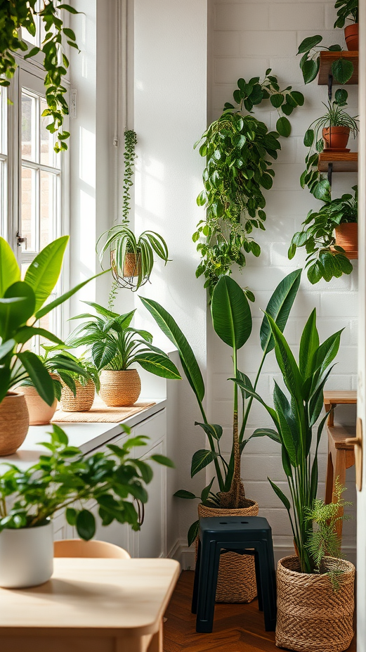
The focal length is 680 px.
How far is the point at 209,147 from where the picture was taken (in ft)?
11.0

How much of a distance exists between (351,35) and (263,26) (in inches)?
20.2

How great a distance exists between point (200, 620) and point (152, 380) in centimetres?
107

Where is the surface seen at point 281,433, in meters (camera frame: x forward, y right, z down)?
(2.79, 0.40, 0.44)

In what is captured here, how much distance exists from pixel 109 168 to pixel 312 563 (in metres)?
2.19

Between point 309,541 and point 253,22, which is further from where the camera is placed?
point 253,22

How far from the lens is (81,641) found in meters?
1.11

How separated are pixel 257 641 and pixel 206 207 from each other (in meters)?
2.01

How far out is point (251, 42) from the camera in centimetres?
359

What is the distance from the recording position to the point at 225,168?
3.35 metres

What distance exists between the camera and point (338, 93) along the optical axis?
135 inches

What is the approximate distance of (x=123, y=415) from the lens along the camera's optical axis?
273cm

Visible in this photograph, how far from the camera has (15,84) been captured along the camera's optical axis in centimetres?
277

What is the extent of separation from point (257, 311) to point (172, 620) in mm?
1572

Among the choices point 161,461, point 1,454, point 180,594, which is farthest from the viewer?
point 180,594

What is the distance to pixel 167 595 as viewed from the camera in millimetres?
1227

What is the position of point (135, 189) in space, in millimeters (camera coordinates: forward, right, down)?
(3545, -248, -708)

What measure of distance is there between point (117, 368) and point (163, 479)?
59 centimetres

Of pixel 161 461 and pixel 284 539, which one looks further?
pixel 284 539

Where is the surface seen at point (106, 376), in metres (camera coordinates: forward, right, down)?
(2.96, -0.33, 0.22)

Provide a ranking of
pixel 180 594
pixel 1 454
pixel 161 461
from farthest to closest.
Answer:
pixel 180 594
pixel 1 454
pixel 161 461

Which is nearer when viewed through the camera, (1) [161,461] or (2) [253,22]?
(1) [161,461]

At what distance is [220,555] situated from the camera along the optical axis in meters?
3.01
